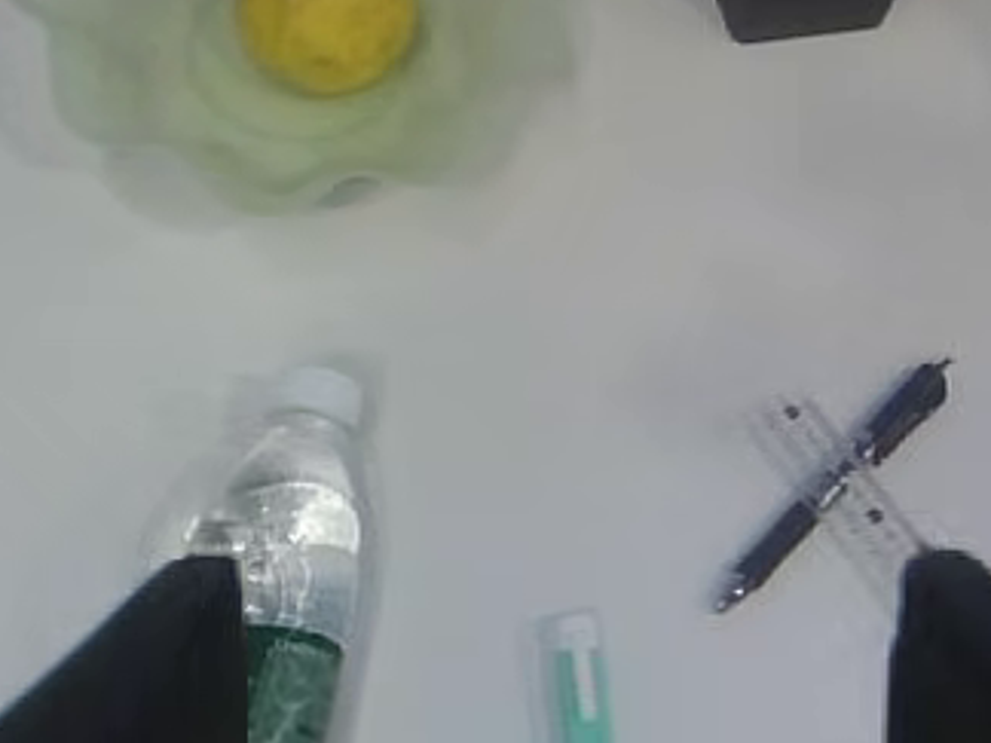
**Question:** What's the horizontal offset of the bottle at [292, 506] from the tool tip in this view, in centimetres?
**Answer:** Maybe 8.9 cm to the left.

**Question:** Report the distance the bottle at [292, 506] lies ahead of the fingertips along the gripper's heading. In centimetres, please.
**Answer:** 34.0 cm in the pointing direction.

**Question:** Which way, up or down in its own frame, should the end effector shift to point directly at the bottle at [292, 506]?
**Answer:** Go down.

